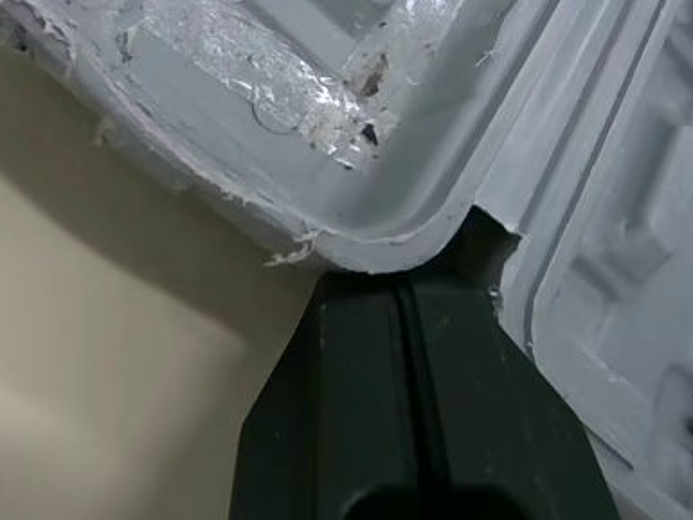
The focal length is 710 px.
* **the spot at pixel (33, 499) or the spot at pixel (598, 125) in front:** the spot at pixel (33, 499)
* **the spot at pixel (171, 371) distance to camera:** 0.09 m
* **the spot at pixel (492, 179) camera range:** 0.09 m
* **range the spot at pixel (171, 371) to the spot at pixel (254, 99):** 0.04 m
* **depth of the spot at pixel (299, 101):** 0.10 m
